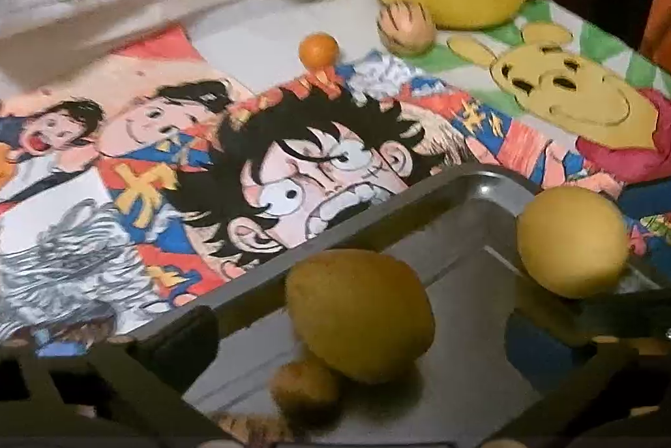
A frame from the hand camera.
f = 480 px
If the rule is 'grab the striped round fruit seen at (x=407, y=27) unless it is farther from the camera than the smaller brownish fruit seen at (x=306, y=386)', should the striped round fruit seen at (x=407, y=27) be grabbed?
no

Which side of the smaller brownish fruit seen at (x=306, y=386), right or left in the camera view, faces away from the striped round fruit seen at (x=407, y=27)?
left

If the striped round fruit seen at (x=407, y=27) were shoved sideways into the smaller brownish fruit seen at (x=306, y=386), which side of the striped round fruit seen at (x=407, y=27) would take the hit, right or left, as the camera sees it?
left

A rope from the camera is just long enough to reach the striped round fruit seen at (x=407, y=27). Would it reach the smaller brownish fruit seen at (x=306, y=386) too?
yes

